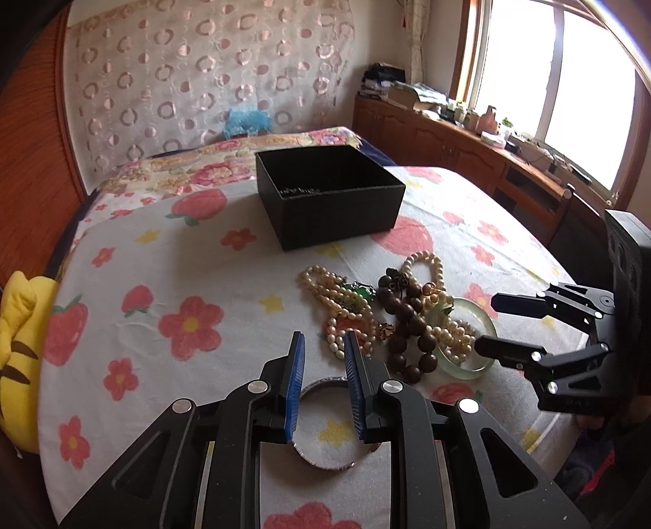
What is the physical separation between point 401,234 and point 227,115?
6.540 ft

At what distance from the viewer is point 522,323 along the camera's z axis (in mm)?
196

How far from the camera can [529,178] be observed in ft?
2.893

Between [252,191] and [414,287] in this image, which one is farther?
[252,191]

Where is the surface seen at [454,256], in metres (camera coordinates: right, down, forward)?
(0.144, -0.023, 0.253)

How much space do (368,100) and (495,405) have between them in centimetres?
226.9

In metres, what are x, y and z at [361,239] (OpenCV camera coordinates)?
(0.038, -0.038, 0.255)

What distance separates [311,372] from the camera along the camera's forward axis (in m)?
0.157

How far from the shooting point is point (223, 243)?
23.4 centimetres

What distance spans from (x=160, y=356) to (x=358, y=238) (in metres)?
0.212

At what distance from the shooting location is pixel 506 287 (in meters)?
0.228

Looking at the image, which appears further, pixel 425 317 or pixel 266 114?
pixel 266 114

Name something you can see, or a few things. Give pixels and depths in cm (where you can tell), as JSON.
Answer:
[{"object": "cluttered wooden cabinet", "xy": [448, 134], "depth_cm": 122.0}, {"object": "yellow plush toy", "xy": [20, 346]}, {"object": "pale green jade bangle", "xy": [484, 326]}, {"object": "silver bangle", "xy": [326, 381]}, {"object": "open black box", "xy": [338, 216], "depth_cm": 22.5}]

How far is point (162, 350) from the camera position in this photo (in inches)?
5.98

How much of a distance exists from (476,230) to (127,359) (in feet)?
1.357

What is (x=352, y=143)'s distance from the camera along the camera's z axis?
1.247 m

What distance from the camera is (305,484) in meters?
0.106

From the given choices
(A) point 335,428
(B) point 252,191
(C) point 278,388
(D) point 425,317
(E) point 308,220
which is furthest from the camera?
(B) point 252,191
